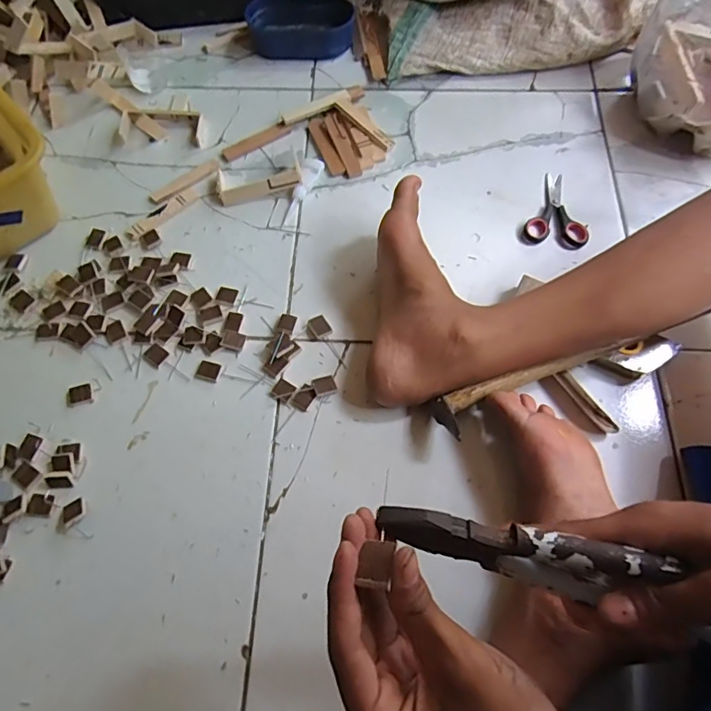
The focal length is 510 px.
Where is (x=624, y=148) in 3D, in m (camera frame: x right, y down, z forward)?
(0.354, -0.272, 0.675)

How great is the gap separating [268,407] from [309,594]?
0.183 meters

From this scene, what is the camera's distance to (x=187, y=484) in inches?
19.75

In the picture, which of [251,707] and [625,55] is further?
[625,55]

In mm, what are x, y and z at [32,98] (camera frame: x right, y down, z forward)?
(-454, -361, 705)

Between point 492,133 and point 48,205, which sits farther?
point 492,133

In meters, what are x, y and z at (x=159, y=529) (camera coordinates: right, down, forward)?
(-0.186, 0.164, 0.483)

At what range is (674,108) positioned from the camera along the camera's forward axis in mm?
605

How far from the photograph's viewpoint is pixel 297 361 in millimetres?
553

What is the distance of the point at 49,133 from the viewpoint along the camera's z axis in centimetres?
68.6

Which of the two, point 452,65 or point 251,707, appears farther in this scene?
point 452,65

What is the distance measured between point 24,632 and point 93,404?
21.0 cm

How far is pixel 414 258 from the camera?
0.520 meters

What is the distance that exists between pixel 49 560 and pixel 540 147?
0.731m

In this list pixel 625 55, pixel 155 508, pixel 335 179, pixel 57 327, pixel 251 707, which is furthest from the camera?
pixel 625 55

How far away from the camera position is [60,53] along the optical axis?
713 millimetres

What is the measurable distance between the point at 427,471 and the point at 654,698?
239 mm

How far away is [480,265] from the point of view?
60.4cm

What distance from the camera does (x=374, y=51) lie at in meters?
0.728

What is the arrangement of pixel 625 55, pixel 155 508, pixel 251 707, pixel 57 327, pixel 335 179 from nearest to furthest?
pixel 251 707
pixel 155 508
pixel 57 327
pixel 335 179
pixel 625 55

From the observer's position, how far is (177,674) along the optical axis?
1.425ft

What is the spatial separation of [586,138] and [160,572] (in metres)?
0.719

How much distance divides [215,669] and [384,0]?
2.861ft
